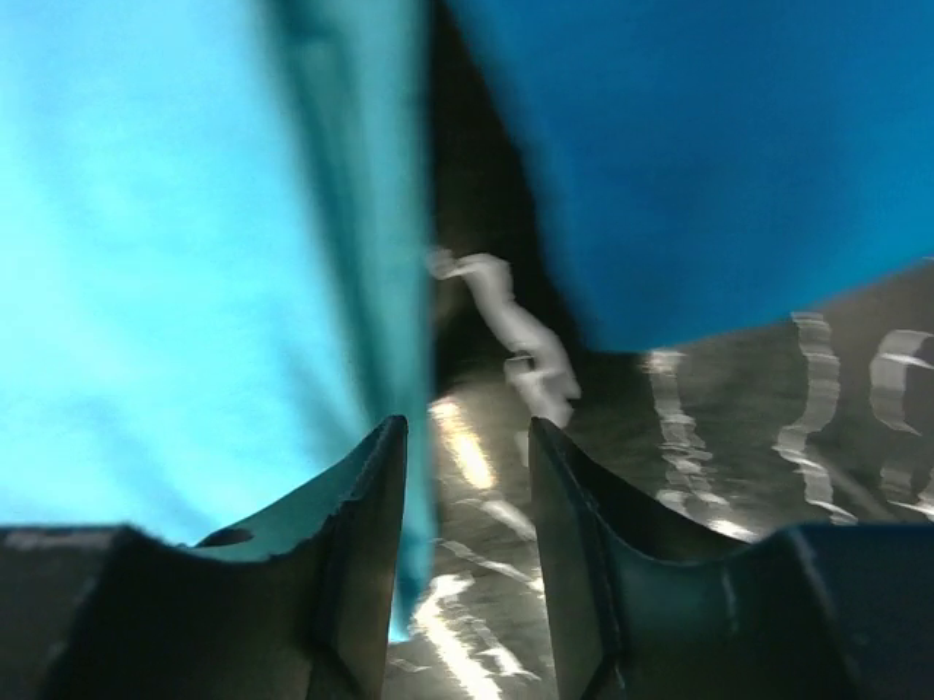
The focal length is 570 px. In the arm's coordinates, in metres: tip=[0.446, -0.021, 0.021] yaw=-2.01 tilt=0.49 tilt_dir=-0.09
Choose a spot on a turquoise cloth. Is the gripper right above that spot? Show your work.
Turquoise cloth: at (215, 222)
Going straight down, the gripper lands at: (473, 411)
Error right in the image ≈ -0.051 m
Error up in the image ≈ 0.055 m
Image right, in the arm's axes = (cos(yaw), sin(yaw)) = (cos(-2.01), sin(-2.01)) = (-0.425, -0.905)
Image up, in the arm's axes = (-sin(yaw), cos(yaw)) = (0.905, -0.425)
Move = error right · image right + error up · image up = -0.051 · (-0.425, -0.905) + 0.055 · (0.905, -0.425) = (0.071, 0.023) m
Goal = tip + move = (0.446, -0.021) + (0.071, 0.023) = (0.517, 0.002) m
Length of the move = √(0.071² + 0.023²) = 0.075 m
Lined up (within 0.02 m)? 0.075 ≥ 0.02, so no
